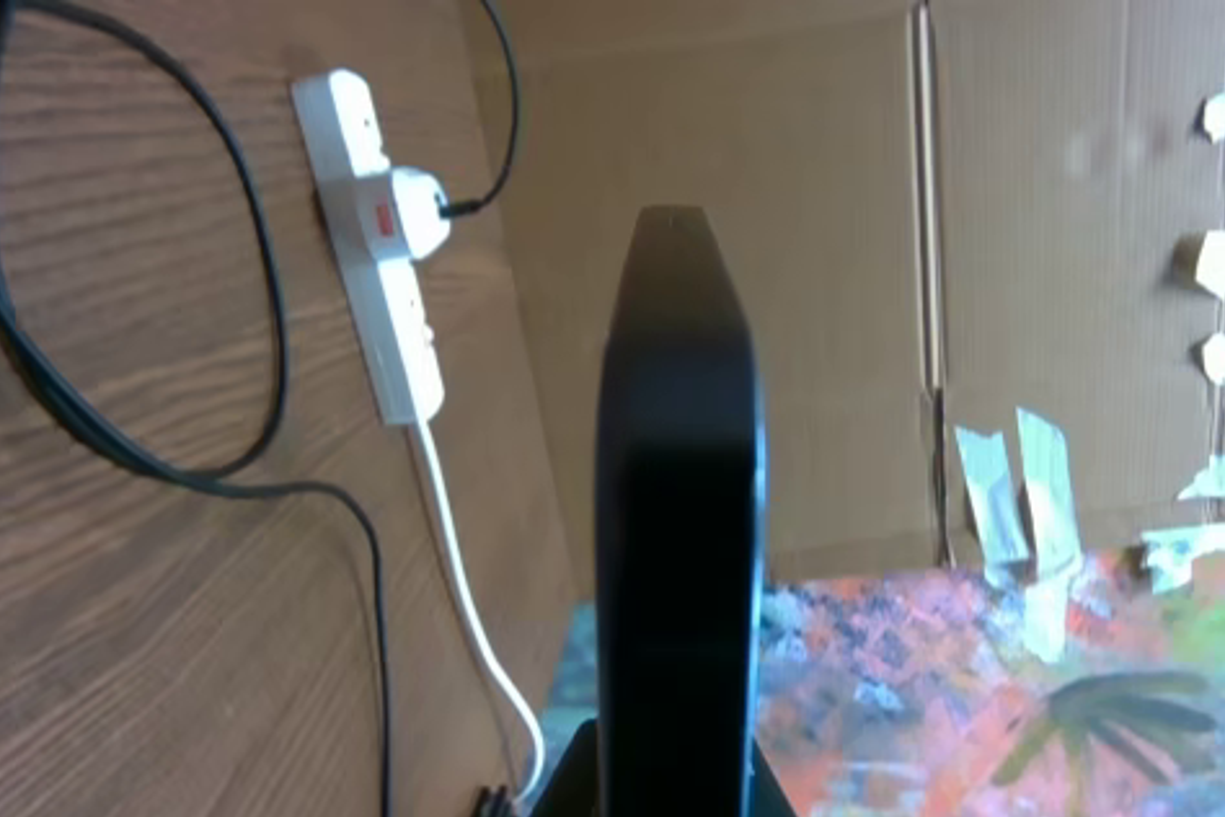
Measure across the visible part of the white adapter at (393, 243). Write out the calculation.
Physical span ≈ 20.8 cm
Opposite edges: (345, 70), (440, 406)
Span in pixels = √((440 − 345)² + (406 − 70)²) = 349 px
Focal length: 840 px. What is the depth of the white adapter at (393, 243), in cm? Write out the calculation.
Distance from the camera = focal length × physical span / span in pixels = 840 × 20.8 / 349 = 50.1 cm
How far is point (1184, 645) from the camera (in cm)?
101.5
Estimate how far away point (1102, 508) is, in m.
0.95
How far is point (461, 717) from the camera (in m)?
0.60
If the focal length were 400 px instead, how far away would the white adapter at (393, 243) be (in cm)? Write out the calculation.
Distance from the camera = focal length × physical span / span in pixels = 400 × 20.8 / 349 = 23.8 cm
